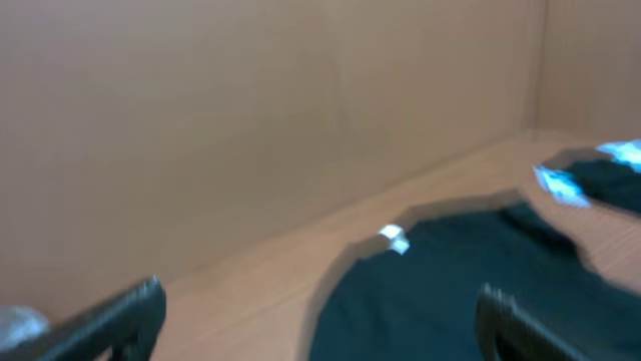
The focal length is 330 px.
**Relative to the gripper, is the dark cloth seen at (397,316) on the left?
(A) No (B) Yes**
A

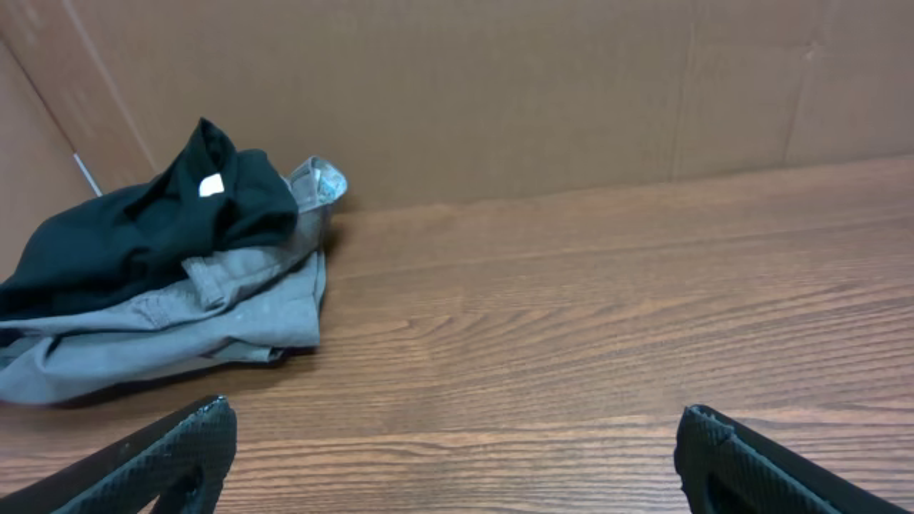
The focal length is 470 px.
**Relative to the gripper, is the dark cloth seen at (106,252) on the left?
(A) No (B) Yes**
B

